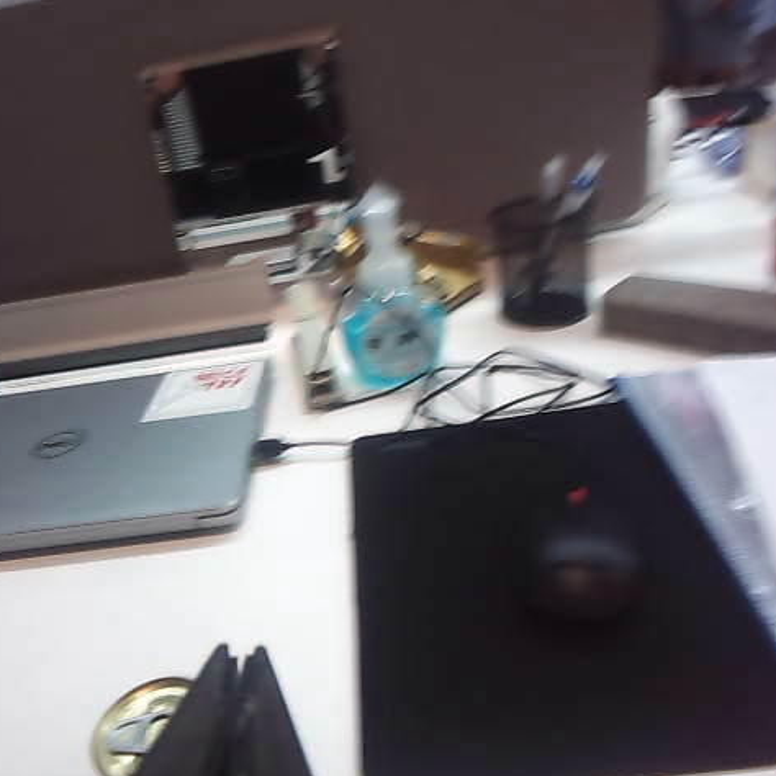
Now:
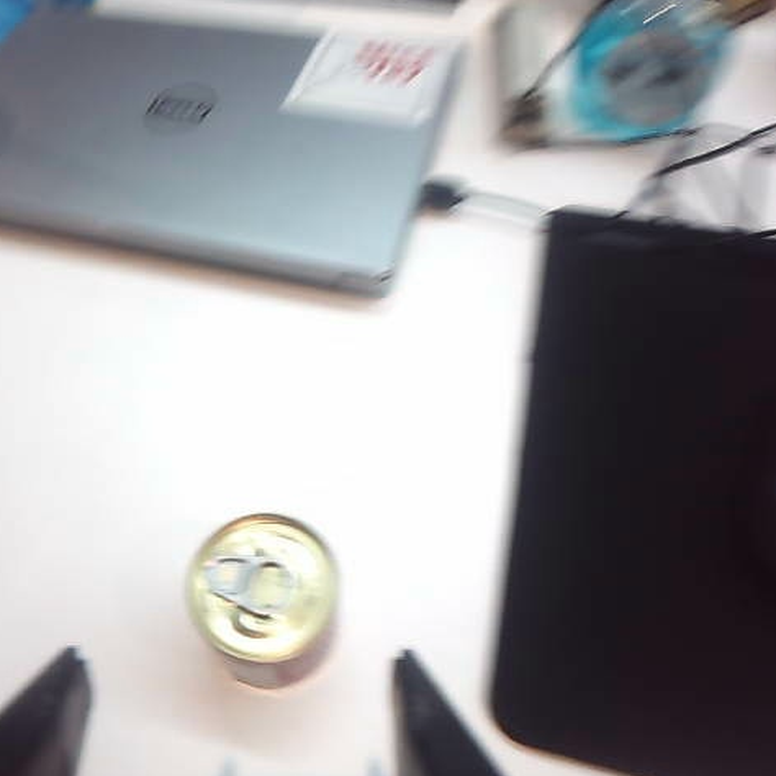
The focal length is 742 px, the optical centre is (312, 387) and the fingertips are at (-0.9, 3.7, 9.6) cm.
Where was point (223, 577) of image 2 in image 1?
[123, 737]
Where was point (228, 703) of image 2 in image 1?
out of view
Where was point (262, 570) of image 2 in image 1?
[154, 723]
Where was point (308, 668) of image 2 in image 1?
out of view
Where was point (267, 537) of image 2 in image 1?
[154, 698]
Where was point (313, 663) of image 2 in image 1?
out of view
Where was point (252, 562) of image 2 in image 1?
[145, 720]
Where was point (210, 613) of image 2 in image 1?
[113, 767]
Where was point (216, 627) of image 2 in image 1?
[118, 775]
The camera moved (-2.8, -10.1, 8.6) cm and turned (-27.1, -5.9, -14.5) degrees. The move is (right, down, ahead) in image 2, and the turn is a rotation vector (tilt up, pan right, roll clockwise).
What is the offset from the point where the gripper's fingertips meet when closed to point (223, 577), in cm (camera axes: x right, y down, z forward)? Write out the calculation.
Match in image 1: (123, 737)
Lens distortion: small
With the camera's turn undone = (123, 737) rotated by (27.1, 5.9, 14.5) degrees = (184, 321)
Disparity in y = 321 - 577 = -256 px
Pixels from centre = 321 - 387 = -66 px
Depth = (focal length * move down - pixels from centre * move ahead) / disparity = (742 * (-10.1) - (-66) * 8.6) / (-256) = (-7494.2 - (-567.6)) / (-256) = -6926.6 / (-256) = 27.1 cm
Right of the camera = (x - centre x) * depth / focal length = (223 - 312) * 27.1 / 742 = -3.3 cm
Down from the camera = (y - centre y) * depth / focal length = (577 - 387) * 27.1 / 742 = 6.9 cm
Offset = (right, down, depth) - fingertips = (-3.3, 6.9, 27.1) - (-0.9, 3.7, 9.6) = (-2.4, 3.2, 17.5) cm
If I closed now, would that point be between the fingertips? no
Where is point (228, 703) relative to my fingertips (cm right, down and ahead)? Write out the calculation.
Match in image 1: out of view, so can't triangulate
Estimated depth ≈ 27.4 cm
Right of the camera = (x - centre x) * depth / focal length = (228 - 312) * 27.4 / 742 = -3.1 cm
Down from the camera = (y - centre y) * depth / focal length = (703 - 387) * 27.4 / 742 = 11.7 cm
Offset = (right, down, depth) - fingertips = (-3.1, 11.7, 27.4) - (-0.9, 3.7, 9.6) = (-2.2, 8.0, 17.8) cm
If I closed now, would that point be between the fingertips? no
